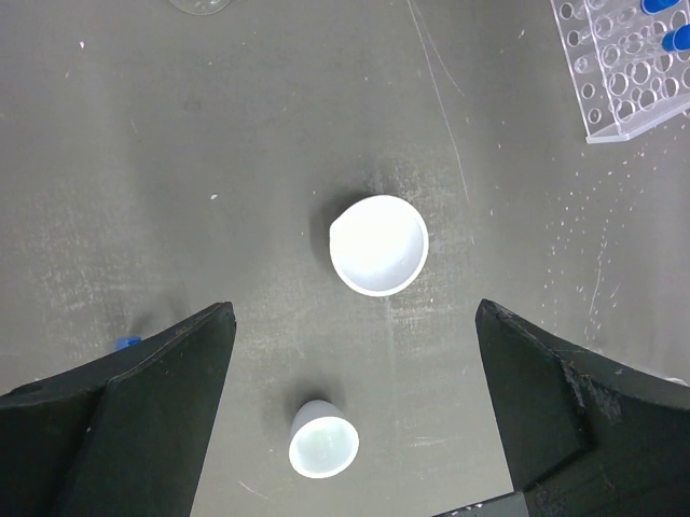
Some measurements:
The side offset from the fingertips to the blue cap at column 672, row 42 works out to 7.0 inches to the right.
